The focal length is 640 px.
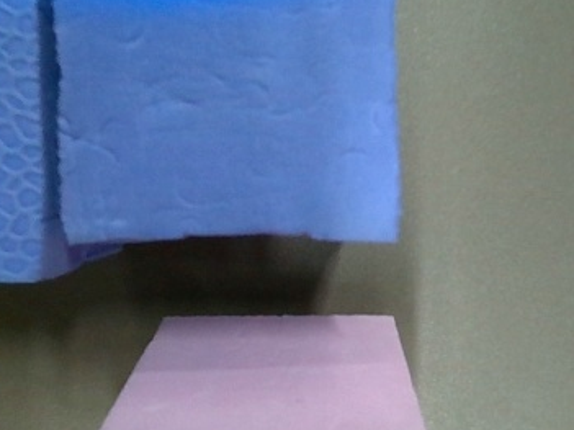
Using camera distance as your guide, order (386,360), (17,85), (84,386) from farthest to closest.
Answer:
(84,386)
(386,360)
(17,85)

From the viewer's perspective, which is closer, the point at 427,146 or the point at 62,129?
the point at 62,129

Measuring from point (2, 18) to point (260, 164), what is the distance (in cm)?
5.1

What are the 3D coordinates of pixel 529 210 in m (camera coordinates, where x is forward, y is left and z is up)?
(0.181, -0.071, 0.001)

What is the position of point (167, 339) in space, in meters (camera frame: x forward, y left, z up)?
(0.148, 0.028, -0.029)

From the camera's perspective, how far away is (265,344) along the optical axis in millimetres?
146

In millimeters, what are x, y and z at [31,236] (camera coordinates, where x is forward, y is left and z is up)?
(115, 45, -4)

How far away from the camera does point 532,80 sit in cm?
18.0

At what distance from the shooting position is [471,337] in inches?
7.16

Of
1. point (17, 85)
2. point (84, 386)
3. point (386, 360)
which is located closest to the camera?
point (17, 85)

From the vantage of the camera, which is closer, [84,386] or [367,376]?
[367,376]

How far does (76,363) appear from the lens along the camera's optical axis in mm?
177

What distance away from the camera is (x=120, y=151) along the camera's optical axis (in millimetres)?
116

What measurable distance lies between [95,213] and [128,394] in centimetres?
3.6

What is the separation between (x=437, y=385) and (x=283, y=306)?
0.05 m

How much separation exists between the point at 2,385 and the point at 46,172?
3.53 inches

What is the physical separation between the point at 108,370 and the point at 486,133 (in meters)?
0.13

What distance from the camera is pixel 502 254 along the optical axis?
18.1cm

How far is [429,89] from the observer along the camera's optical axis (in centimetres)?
17.9

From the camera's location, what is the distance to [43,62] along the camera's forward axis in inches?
4.55

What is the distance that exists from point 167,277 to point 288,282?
0.111 ft

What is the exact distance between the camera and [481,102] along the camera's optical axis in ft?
0.59

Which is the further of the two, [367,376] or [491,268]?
[491,268]
